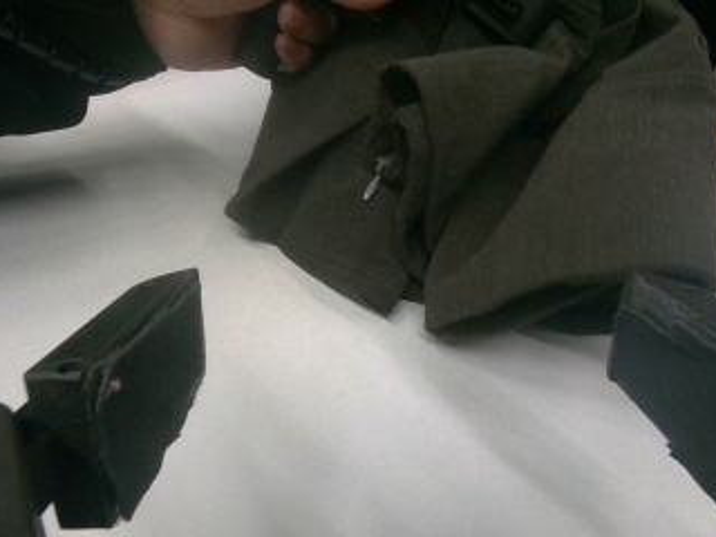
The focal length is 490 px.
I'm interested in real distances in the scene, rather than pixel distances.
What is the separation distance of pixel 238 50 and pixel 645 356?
9.43 inches

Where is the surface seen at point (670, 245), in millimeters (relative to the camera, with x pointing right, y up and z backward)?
(105, 8, -163)

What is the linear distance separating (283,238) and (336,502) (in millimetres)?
131

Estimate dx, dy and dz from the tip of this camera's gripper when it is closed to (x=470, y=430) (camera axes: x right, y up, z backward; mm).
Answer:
(32, -52, -63)

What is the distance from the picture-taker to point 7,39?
0.23m

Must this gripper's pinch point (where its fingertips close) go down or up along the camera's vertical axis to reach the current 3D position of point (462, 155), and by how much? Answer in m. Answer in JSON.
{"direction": "up", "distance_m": 0.050}

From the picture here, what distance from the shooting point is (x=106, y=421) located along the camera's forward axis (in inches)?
2.53

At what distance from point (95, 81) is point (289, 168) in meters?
0.12

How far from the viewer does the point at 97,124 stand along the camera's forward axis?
0.34 metres

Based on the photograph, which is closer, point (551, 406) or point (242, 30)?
point (551, 406)

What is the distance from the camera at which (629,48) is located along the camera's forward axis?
20.6 centimetres

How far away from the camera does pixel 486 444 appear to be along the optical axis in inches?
6.76

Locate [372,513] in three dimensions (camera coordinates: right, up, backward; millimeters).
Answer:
(5, -77, -152)

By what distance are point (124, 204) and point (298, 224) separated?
0.348 feet

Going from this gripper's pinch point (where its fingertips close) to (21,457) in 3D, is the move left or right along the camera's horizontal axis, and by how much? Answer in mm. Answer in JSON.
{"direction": "left", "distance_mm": 48}

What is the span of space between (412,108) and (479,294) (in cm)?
7.7

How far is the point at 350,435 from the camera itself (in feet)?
0.56

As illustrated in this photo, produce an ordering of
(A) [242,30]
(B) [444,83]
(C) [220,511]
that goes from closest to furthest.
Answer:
(C) [220,511] → (B) [444,83] → (A) [242,30]

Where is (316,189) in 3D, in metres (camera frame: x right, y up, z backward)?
(-0.020, 0.038, -0.234)

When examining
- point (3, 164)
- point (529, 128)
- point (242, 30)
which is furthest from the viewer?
point (3, 164)

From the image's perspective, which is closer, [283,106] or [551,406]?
[551,406]

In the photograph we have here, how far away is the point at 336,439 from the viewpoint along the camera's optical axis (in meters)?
0.17

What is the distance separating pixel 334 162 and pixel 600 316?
0.14 meters

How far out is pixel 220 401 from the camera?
179 millimetres

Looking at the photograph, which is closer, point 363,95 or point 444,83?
point 444,83

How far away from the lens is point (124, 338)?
0.229ft

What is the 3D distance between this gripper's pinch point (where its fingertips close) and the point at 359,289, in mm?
105
